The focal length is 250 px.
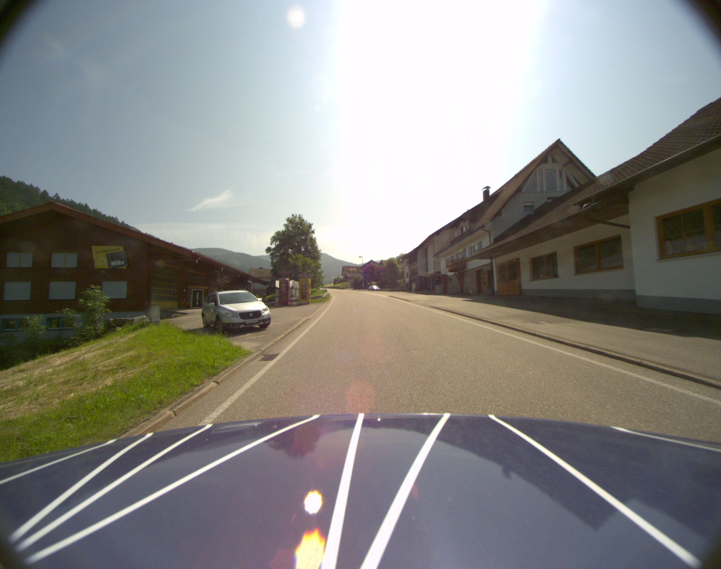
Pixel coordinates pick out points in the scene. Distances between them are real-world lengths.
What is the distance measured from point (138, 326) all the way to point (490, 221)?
23.7m

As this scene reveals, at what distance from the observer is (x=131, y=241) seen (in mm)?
22215

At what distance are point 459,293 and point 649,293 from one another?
1997cm

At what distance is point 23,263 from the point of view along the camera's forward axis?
21.0m

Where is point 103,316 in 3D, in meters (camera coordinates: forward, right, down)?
(14.14, -14.43, 1.65)

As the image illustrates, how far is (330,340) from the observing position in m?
7.97

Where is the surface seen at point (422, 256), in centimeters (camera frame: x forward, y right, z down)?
(4760, 1143, -573)

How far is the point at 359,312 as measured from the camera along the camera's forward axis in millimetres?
15617

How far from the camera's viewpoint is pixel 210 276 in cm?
3421

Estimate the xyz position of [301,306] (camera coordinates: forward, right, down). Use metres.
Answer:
(22.12, -5.27, 1.70)

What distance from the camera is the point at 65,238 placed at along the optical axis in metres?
21.5

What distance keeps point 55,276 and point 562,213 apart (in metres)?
37.7

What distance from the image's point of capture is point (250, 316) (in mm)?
8947

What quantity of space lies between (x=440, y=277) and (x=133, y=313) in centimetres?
3294

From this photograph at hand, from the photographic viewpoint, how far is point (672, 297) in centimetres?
799

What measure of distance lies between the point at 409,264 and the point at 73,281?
50.1m

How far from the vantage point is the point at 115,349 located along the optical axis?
27.8 feet

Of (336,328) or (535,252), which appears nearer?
(336,328)

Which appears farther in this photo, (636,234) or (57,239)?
(57,239)

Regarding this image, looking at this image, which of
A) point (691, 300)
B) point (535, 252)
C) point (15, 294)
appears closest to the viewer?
point (691, 300)

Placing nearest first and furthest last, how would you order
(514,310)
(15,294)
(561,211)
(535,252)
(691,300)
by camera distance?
(691,300)
(514,310)
(561,211)
(535,252)
(15,294)

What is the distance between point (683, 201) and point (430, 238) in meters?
33.3
